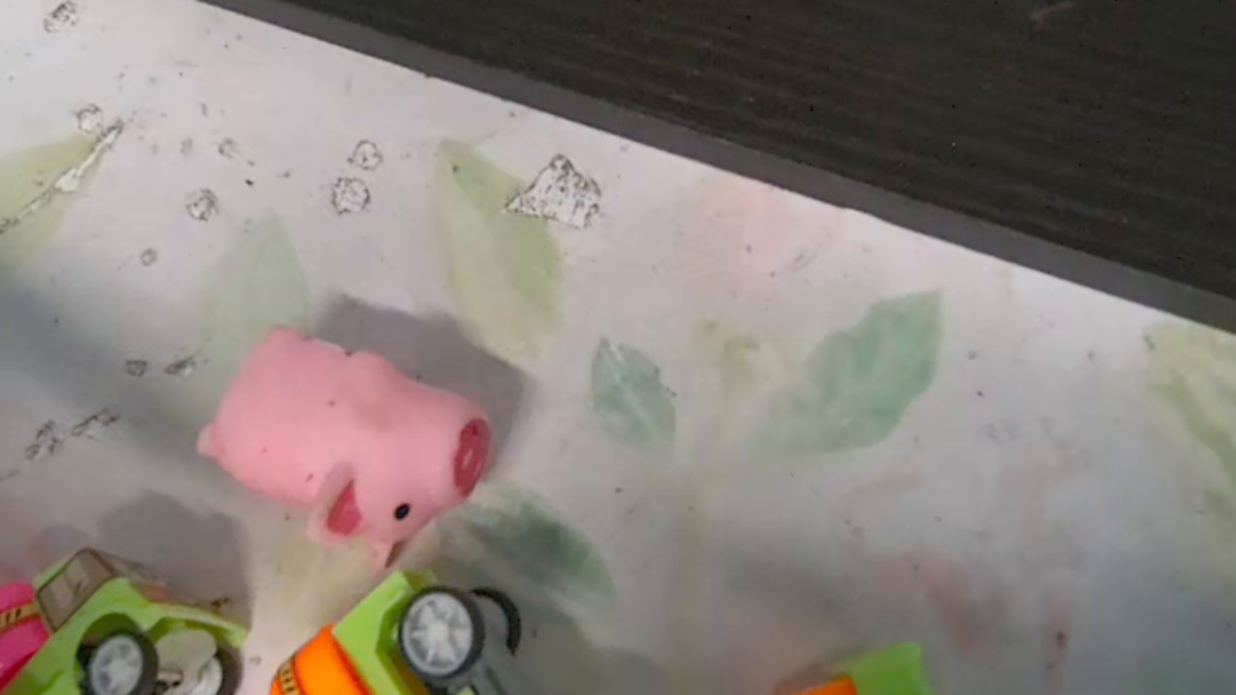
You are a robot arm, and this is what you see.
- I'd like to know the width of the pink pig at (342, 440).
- 0.025m
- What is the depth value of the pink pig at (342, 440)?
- 0.171m
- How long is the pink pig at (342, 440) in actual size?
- 0.042m
